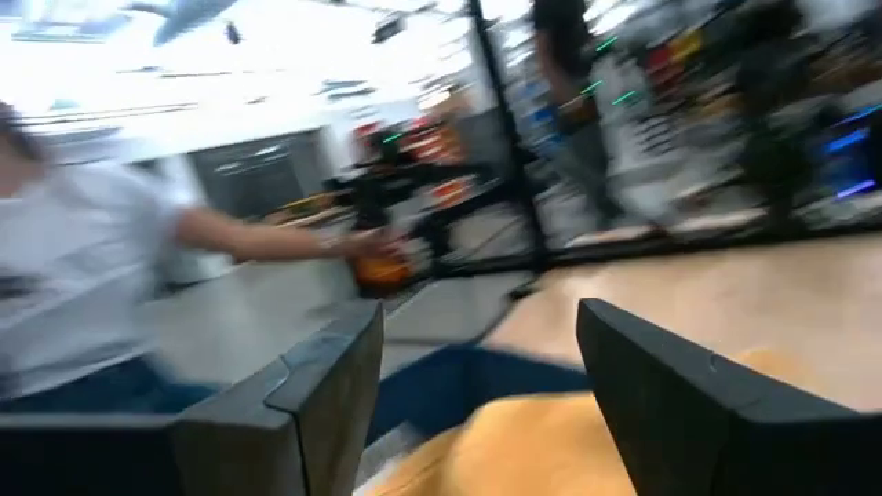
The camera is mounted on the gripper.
fingertip move to the towel at [553, 441] (centimetres; use signs: + is right and down and forward): (4.6, 11.3, 7.9)
